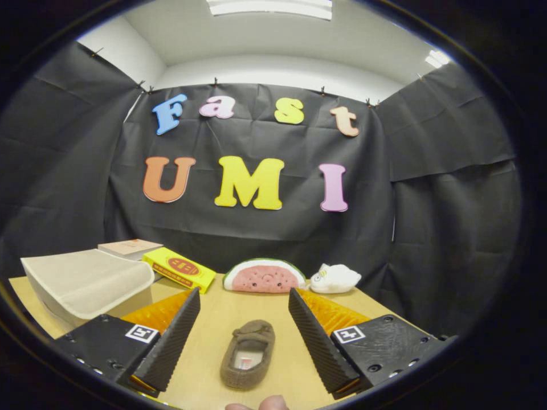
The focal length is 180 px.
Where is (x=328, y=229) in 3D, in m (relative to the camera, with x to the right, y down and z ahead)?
(0.307, 0.155, 0.981)

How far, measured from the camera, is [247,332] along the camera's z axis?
0.267 meters

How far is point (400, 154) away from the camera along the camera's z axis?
0.949 meters

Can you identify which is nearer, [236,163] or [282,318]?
[282,318]

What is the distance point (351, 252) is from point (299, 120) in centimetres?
96.5

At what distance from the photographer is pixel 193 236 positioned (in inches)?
35.38

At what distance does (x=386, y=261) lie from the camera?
917 mm

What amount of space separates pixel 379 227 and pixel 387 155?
56.5 cm

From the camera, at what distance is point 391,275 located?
0.852 meters

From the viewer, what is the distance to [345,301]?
0.540 metres

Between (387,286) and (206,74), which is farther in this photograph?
(206,74)

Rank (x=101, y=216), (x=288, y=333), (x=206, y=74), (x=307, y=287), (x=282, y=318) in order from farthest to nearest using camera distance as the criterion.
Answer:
(x=206, y=74), (x=101, y=216), (x=307, y=287), (x=282, y=318), (x=288, y=333)

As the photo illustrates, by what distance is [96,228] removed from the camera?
74.0 centimetres

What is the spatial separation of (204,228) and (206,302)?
1.674 feet

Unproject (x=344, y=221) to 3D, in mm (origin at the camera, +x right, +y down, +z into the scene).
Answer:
(408, 104, 994)

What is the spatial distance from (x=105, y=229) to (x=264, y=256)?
1.049 m

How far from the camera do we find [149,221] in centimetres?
87.9

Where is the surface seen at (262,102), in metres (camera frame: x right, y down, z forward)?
(-0.051, -0.774, 1.032)

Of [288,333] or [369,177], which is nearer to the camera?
[288,333]

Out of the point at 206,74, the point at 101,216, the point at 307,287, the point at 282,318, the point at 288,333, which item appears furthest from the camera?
the point at 206,74

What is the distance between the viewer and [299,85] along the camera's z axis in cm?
108.8

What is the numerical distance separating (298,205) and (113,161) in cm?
125.6

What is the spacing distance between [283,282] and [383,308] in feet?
1.287
